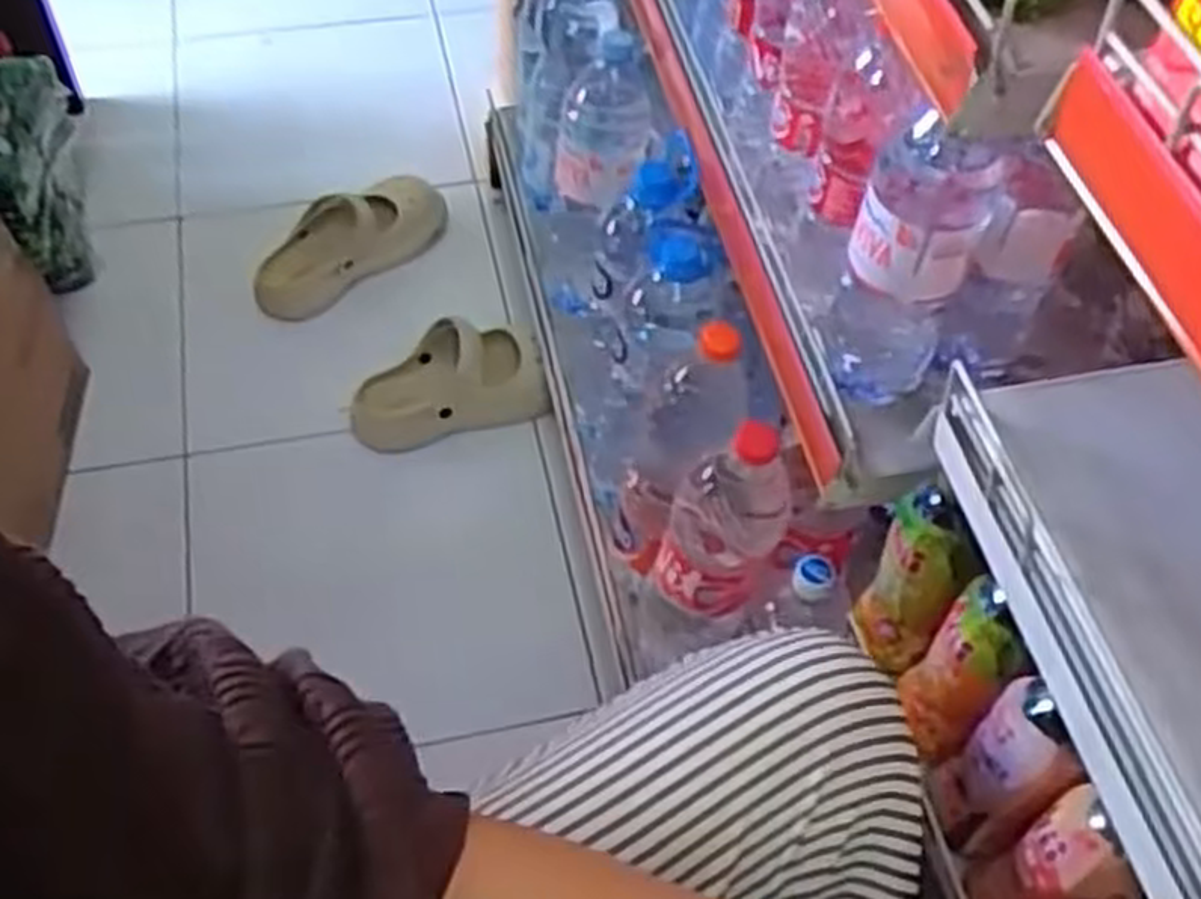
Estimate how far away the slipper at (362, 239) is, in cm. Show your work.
Edges: (255, 303), (442, 193)
Real size across the line of sight ~ 28.8 cm
Size in the image = sqrt((442 - 255)**2 + (303 - 193)**2) = 217 px
Focal length ~ 1170 px
Distance = focal length * real size / size in the image = 1170 * 28.8 / 217 = 155.3 cm
